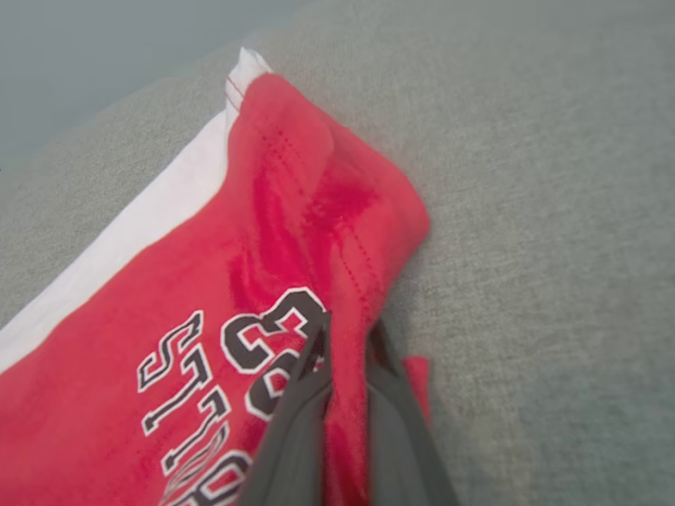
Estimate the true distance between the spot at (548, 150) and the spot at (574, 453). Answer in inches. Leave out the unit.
2.8
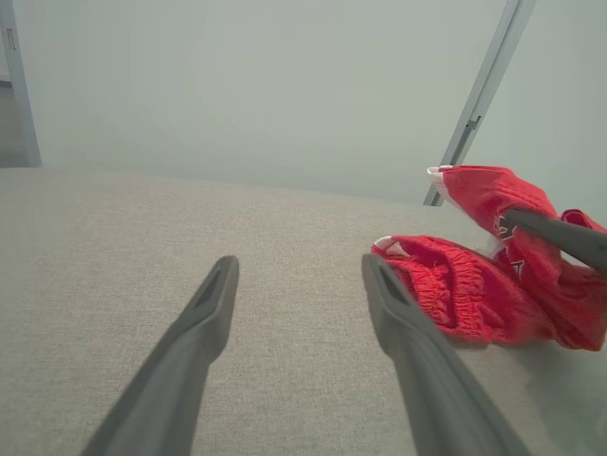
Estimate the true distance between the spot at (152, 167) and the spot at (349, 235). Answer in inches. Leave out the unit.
21.2
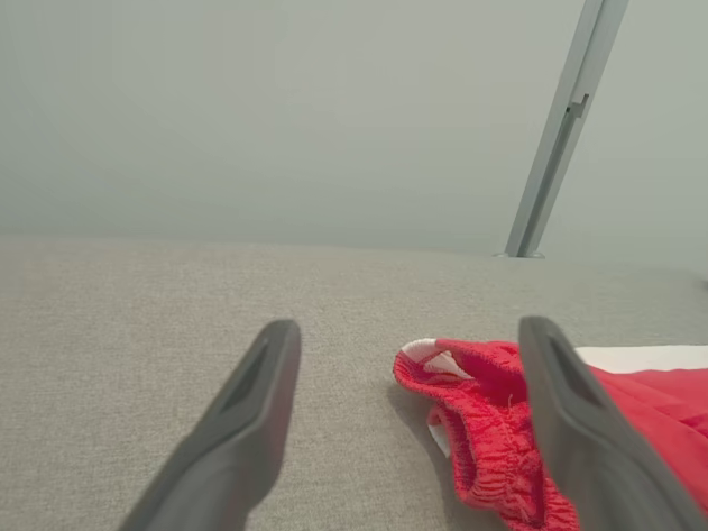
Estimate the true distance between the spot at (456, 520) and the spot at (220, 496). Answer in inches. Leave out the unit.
7.2
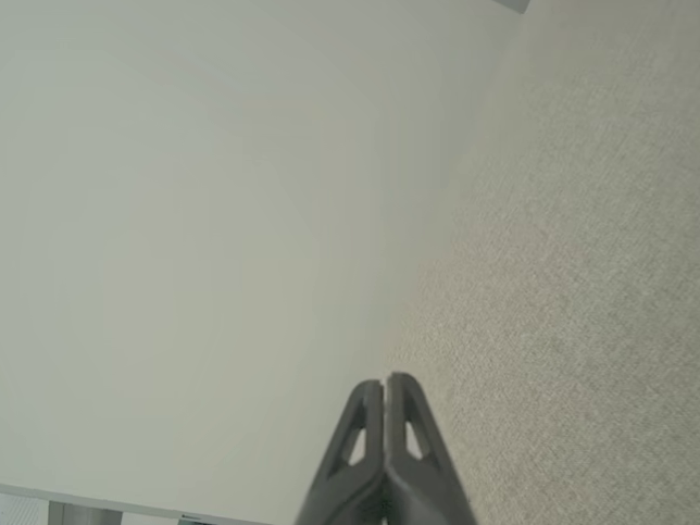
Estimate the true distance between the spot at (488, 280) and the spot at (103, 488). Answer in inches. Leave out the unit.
35.4
